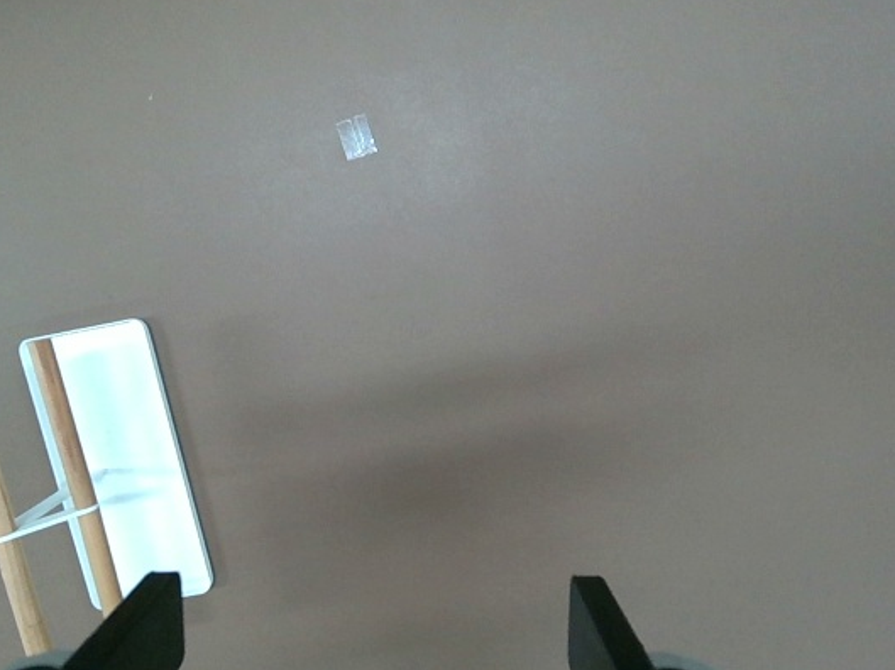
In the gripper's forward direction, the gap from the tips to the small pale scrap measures 35.7 centimetres.
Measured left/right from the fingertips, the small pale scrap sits 3.9 centimetres to the left.
